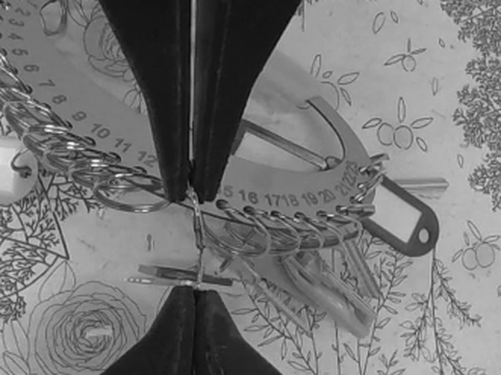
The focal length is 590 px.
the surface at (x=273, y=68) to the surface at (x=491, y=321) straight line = 5in.
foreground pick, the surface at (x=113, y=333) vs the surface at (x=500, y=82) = The surface at (x=113, y=333).
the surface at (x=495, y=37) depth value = 11in.
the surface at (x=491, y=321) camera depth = 10in.
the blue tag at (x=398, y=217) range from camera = 9in.
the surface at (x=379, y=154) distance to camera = 9in.
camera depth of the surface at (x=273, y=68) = 9in.
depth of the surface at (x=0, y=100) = 6in.
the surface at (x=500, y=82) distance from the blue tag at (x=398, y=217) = 3in.
